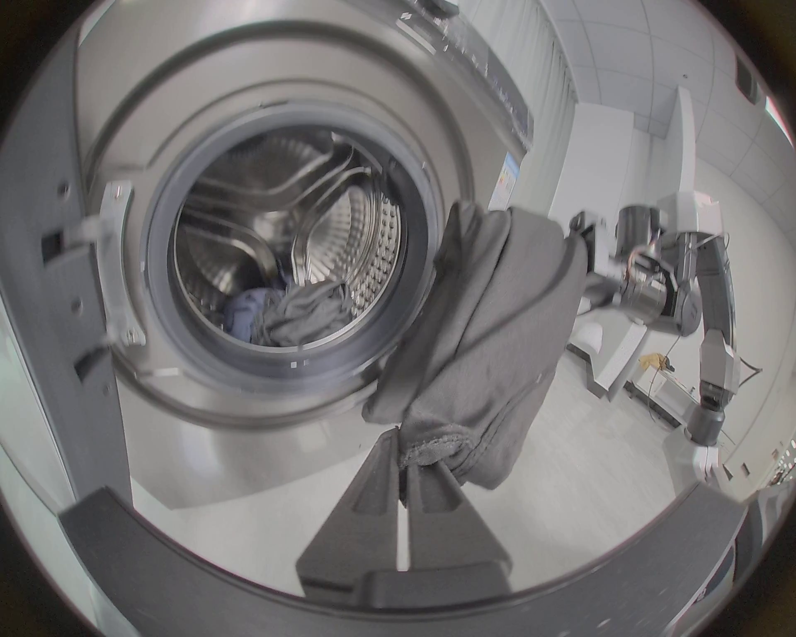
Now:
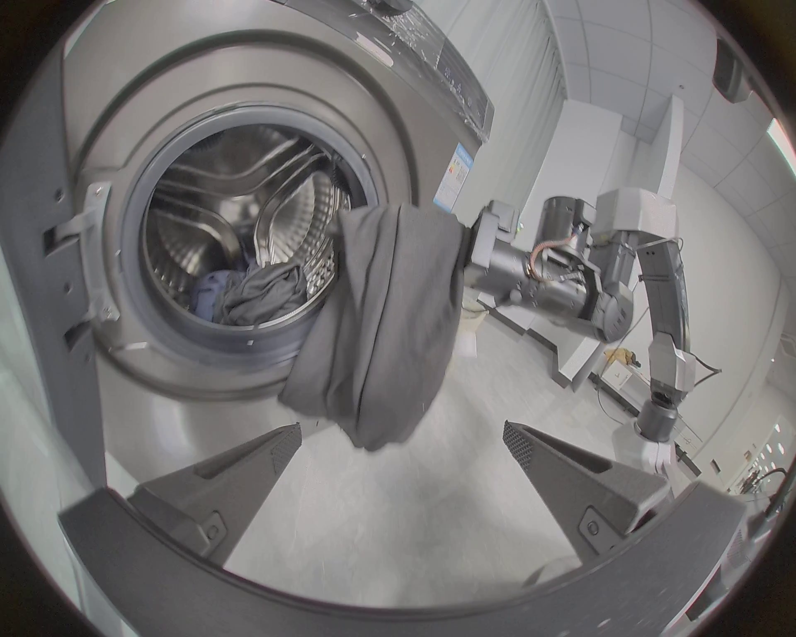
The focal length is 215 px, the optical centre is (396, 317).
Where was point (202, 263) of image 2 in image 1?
[234, 282]
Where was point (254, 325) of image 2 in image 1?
[298, 346]
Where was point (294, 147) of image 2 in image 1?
[329, 162]
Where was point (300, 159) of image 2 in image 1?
[337, 174]
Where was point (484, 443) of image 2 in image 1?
[527, 459]
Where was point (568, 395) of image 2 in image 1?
[604, 405]
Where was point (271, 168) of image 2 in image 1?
[306, 184]
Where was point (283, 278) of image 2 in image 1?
[328, 296]
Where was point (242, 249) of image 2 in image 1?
[278, 266]
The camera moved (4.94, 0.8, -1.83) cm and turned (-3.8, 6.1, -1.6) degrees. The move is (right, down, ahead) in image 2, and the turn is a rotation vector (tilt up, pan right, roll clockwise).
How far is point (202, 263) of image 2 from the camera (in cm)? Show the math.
In image 1: (234, 282)
Lens distortion: too large to triangulate
Estimated depth ≈ 36.5 cm
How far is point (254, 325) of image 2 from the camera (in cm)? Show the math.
In image 1: (298, 346)
Lens distortion: too large to triangulate
Estimated depth ≈ 31.1 cm
